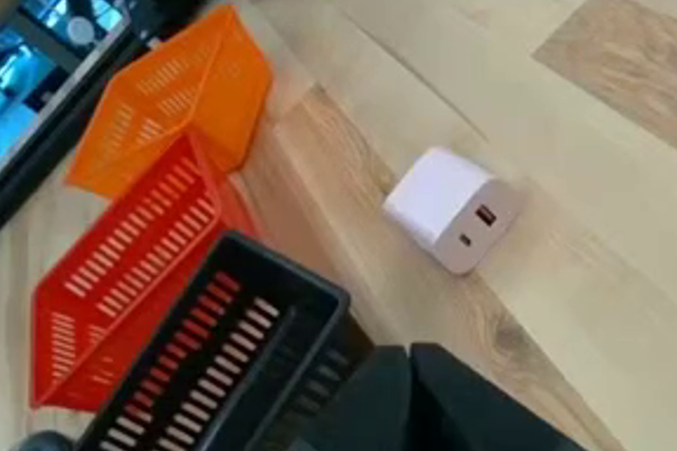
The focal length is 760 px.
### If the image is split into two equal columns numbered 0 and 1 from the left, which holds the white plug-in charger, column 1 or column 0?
Column 1.

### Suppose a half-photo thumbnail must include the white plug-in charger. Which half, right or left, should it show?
Right.

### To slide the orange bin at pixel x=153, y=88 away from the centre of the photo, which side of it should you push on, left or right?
Right.

